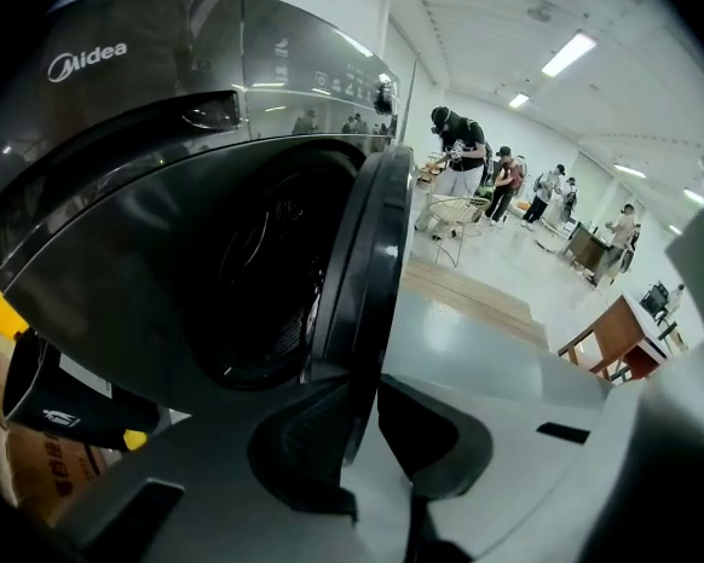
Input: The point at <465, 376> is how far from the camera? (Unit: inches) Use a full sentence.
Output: The estimated depth of the point at <465, 376> from the camera is 25.5 inches.
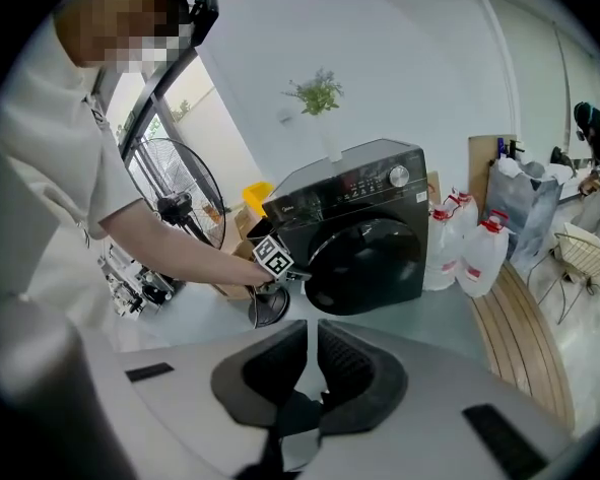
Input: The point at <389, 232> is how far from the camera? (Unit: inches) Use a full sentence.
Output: The estimated depth of the point at <389, 232> from the camera is 19.5 inches.
